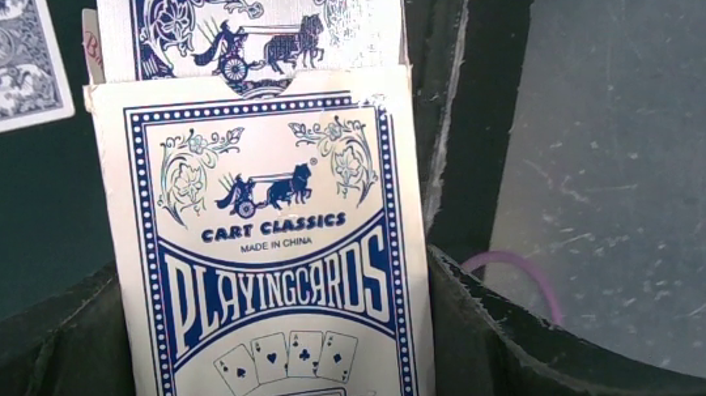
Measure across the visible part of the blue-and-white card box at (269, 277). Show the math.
Real size ≈ 6.2 cm
Edge pixels: (122, 291), (425, 264)
Apparent size = √((425 - 122)² + (291 - 264)²) = 304 px
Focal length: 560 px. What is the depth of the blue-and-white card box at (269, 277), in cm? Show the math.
Depth = focal length · real size / apparent size = 560 · 6.2 / 304 = 11.4 cm
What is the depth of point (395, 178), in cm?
12.0
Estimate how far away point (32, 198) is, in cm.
29.9
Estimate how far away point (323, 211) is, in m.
0.116
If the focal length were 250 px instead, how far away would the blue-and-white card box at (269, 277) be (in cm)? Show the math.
Depth = focal length · real size / apparent size = 250 · 6.2 / 304 = 5.1 cm
